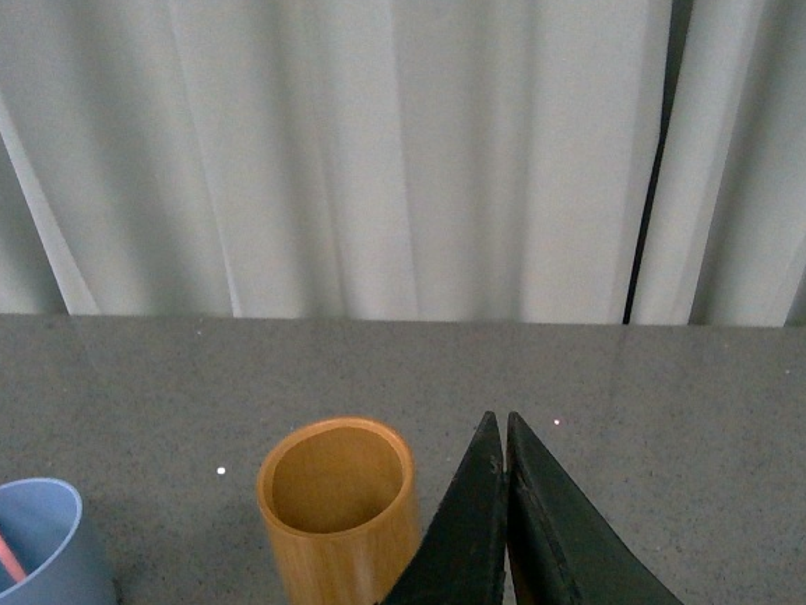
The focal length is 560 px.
In the left-right direction, the blue cup is displaced from the claw by 19.7 centimeters left.
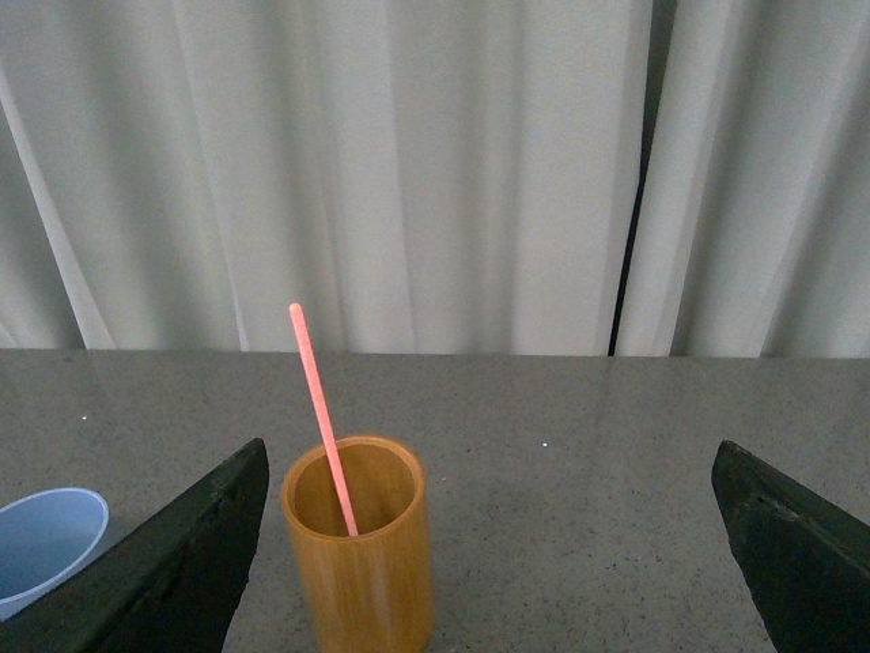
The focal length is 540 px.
In the left-right direction, the blue cup is displaced from the claw by 24.7 centimeters left.
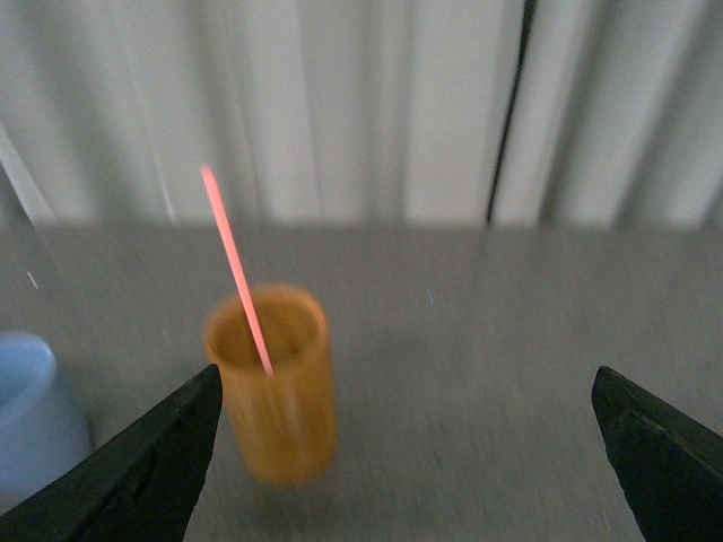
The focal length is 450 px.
In the left-right direction, the blue cup is displaced from the claw by 21.1 centimeters left.
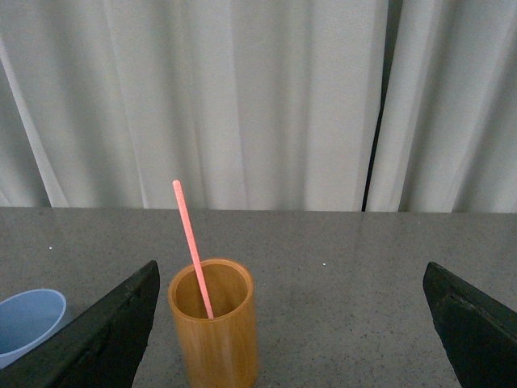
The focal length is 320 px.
In the left-right direction, the blue cup is displaced from the claw by 24.7 centimeters left.
